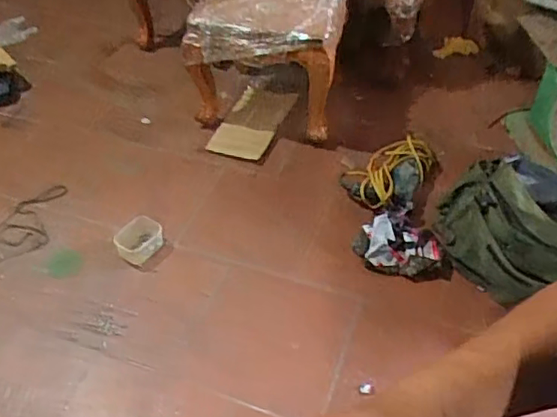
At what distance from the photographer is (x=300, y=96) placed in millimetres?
2366

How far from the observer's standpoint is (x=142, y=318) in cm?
159.3

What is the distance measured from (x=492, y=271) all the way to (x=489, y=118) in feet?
2.95

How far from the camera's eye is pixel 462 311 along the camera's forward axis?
167.8 centimetres

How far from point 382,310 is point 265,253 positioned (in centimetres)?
38.0

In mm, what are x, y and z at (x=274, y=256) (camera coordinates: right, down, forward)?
(-12, 145, 1775)

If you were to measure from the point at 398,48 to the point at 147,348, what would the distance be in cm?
162.8

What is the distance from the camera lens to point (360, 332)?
5.383ft

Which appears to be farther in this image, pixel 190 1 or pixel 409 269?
pixel 190 1

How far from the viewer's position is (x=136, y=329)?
1573mm

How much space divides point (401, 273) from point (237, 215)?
518 millimetres

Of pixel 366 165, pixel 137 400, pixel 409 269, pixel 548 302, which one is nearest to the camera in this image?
pixel 548 302

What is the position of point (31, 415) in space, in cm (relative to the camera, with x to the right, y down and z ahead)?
(-59.8, 50.2, 139.1)

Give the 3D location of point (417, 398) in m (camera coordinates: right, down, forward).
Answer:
(0.082, 0.113, 0.354)

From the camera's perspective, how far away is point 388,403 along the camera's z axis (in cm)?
34.5

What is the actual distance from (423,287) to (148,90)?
3.853 feet

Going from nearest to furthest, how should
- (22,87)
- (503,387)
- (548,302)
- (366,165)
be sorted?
(503,387) → (548,302) → (366,165) → (22,87)

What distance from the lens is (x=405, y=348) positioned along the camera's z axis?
160.8cm

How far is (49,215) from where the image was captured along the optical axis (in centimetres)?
184.0

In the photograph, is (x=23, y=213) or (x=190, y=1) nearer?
(x=23, y=213)

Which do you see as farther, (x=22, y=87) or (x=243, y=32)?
(x=22, y=87)

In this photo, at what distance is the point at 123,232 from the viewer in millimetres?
1715

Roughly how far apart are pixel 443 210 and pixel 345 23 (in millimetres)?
780
